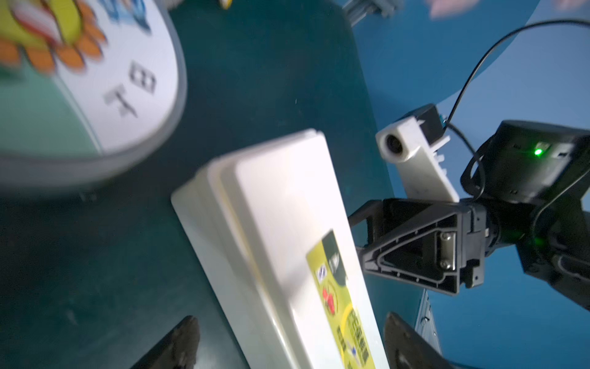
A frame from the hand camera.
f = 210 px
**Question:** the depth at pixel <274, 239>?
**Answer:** ~10.4 cm.

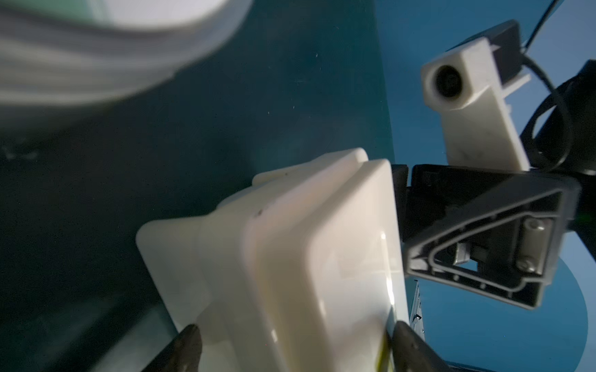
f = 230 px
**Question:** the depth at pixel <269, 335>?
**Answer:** ~6.6 cm.

